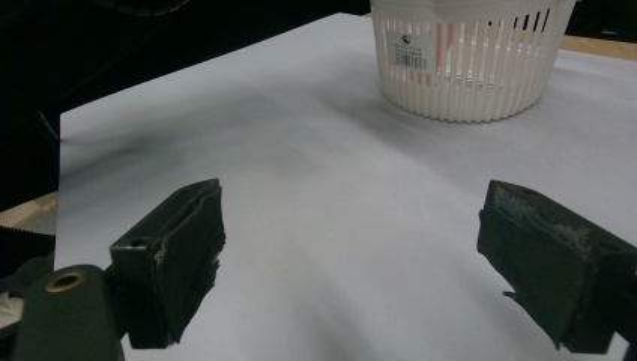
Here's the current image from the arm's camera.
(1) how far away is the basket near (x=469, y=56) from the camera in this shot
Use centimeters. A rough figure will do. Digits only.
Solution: 24
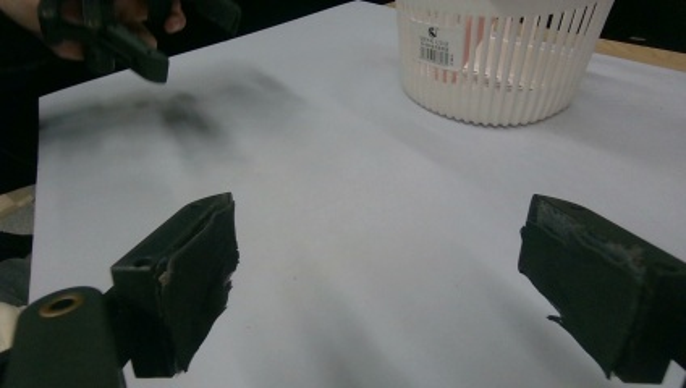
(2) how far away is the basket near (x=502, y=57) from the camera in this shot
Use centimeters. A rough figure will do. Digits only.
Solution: 24
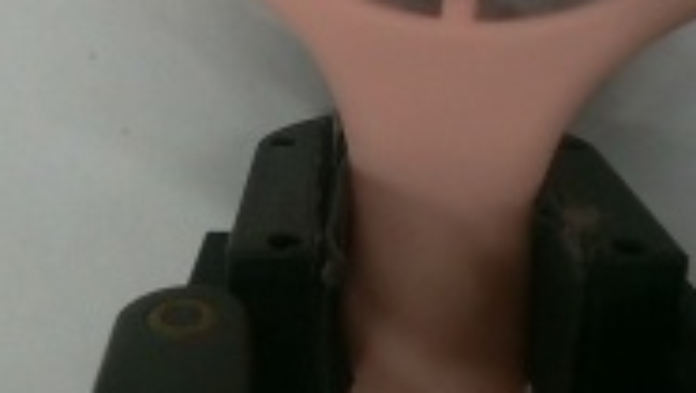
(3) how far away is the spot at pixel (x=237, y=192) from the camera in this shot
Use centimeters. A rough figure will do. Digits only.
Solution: 11
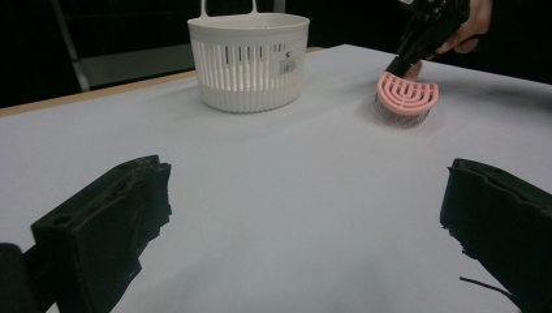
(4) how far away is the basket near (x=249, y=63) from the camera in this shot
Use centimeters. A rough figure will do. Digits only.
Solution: 32
